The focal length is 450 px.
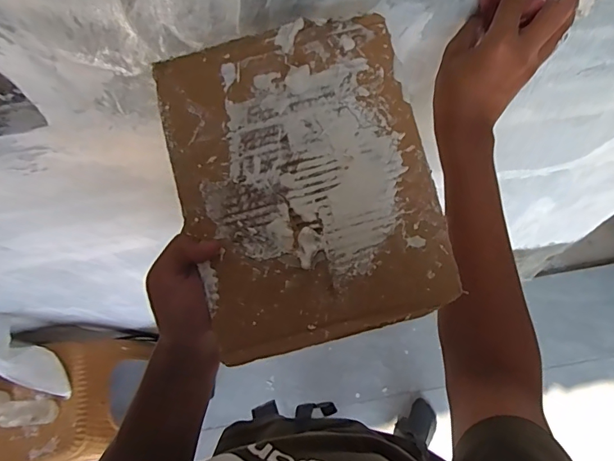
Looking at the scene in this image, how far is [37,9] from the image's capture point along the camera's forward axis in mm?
366

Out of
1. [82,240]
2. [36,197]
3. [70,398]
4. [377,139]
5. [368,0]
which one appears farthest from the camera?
[70,398]

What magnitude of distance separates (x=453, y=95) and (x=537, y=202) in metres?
0.550

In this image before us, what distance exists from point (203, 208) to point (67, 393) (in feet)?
3.182

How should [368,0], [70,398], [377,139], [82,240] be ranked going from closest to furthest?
[377,139] → [368,0] → [82,240] → [70,398]

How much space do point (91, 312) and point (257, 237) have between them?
95.7 cm

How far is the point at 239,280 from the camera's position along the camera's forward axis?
352mm

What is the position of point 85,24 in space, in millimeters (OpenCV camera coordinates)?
(-174, -165, 384)

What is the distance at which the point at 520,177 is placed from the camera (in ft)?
2.332

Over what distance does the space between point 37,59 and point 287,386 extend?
125.5 cm

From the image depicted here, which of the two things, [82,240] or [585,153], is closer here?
[585,153]

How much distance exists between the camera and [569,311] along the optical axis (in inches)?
53.94

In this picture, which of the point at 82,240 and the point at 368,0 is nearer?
the point at 368,0

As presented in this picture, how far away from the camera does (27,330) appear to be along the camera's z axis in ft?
4.056

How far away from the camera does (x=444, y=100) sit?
38.8cm

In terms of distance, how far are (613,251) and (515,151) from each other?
1131 mm

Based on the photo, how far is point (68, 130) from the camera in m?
0.502

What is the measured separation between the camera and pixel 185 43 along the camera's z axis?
1.339ft

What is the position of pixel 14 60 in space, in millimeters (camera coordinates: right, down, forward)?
(-244, -144, 414)

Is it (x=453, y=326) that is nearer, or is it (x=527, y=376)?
(x=527, y=376)

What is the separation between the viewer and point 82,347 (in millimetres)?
1170

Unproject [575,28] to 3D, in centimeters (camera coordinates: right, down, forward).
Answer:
(26.8, -20.2, 41.6)
